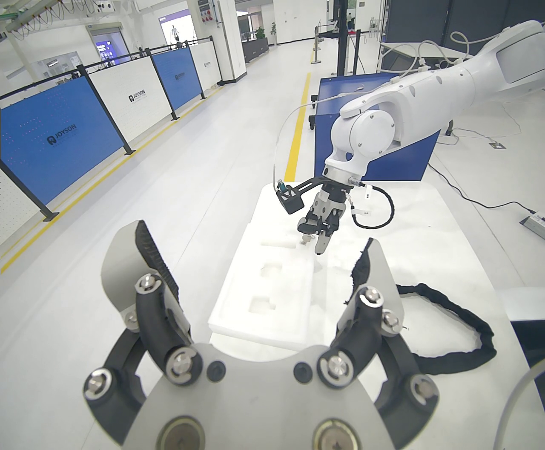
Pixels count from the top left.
Question: I want to know how far the point at (57, 36) is from the camera. I need it in m. No need to be exact.
Answer: 3.4 m

Question: I want to know how far the point at (481, 149) is from the camera. I need it in m. No need to be exact.
Answer: 1.8 m

Question: I want to know how far the point at (424, 139) is from the camera. I need it in m. No need to be exact.
Answer: 0.7 m

